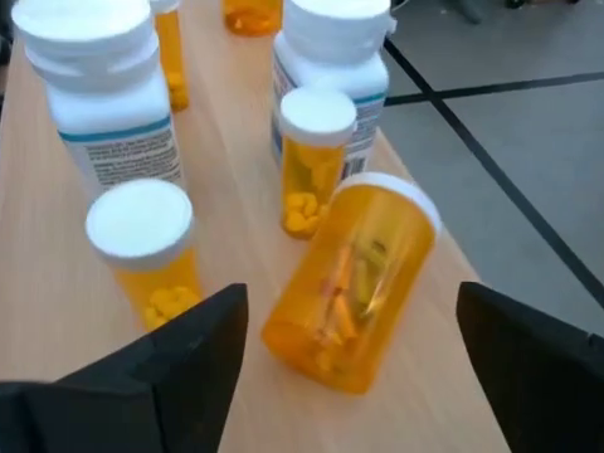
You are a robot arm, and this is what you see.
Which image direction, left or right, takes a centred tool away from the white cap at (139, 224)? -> Right.
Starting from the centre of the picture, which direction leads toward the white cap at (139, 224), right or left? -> Left.
